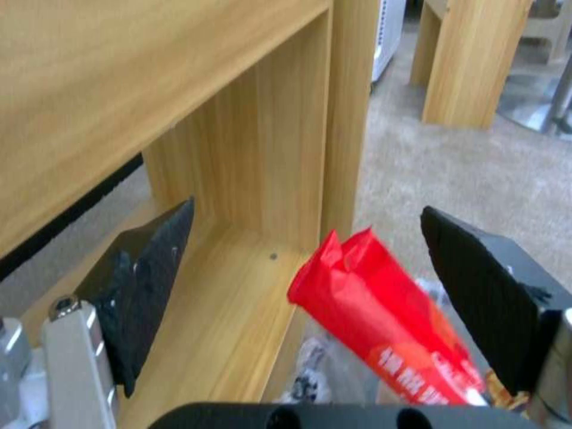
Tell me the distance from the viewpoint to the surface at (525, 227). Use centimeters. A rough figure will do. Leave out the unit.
69

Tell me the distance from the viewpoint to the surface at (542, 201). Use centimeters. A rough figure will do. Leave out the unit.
75

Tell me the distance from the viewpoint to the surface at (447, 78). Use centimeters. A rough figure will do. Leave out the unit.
98

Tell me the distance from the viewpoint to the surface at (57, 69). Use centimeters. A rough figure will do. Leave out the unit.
10

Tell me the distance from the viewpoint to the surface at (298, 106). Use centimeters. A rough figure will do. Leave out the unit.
42

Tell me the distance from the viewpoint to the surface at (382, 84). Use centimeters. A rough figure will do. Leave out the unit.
133

